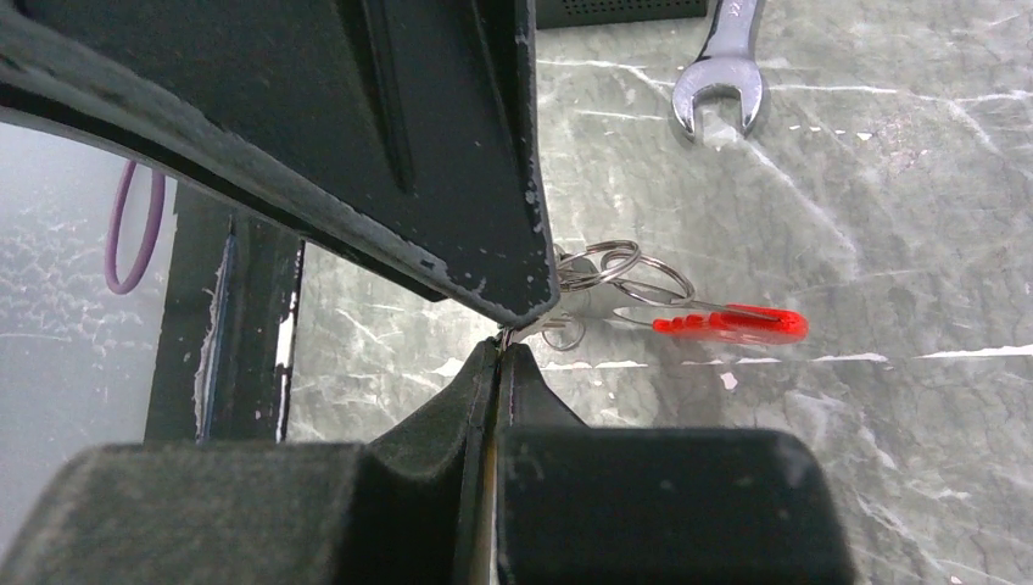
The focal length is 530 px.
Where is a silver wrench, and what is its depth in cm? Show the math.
Location: (722, 73)
Edge pixels: (685, 70), (759, 70)
Size in the image = 759 − 685 = 74 px
True size ≈ 3.5 cm
Distance = focal length × true size / size in the image = 530 × 3.5 / 74 = 25.1 cm
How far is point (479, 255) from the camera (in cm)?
8.8
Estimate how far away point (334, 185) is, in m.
0.072
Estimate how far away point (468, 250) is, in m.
0.086
